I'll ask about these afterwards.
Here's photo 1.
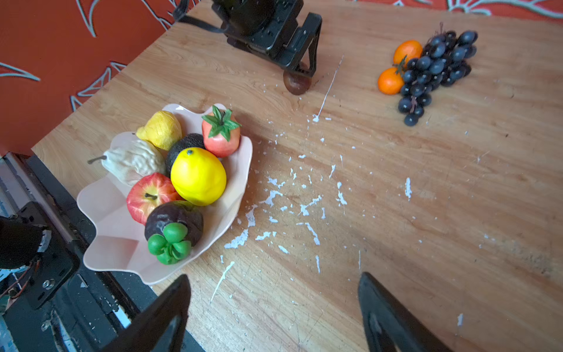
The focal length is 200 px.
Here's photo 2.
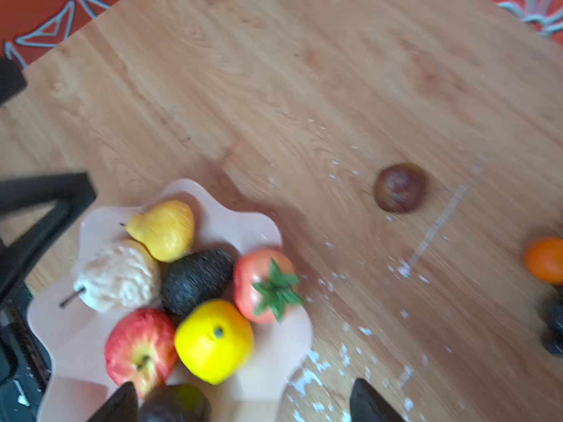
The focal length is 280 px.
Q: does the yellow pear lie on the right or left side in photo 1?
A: Left
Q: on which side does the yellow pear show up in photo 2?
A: Left
